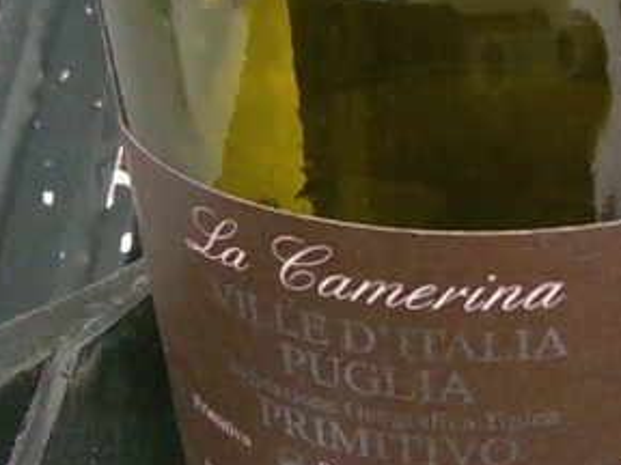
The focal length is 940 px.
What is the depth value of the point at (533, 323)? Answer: 2.8 inches
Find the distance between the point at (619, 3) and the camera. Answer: 2.4 inches
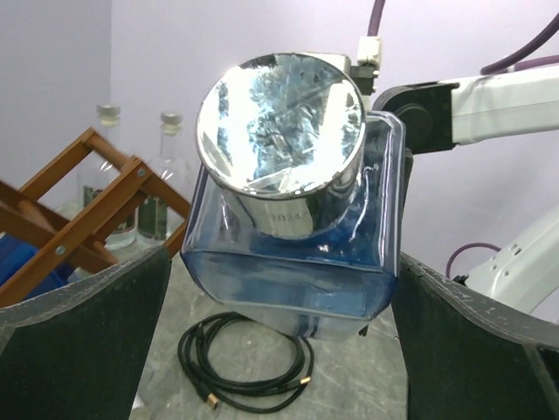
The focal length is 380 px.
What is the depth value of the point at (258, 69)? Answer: 3.3 inches
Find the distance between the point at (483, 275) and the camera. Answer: 15.9 inches
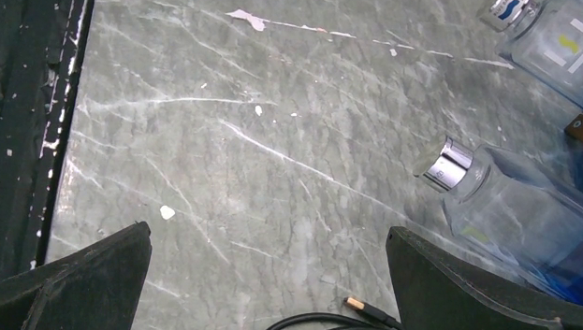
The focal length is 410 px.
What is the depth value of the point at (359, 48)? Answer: 14.5 inches
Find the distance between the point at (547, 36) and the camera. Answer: 12.1 inches
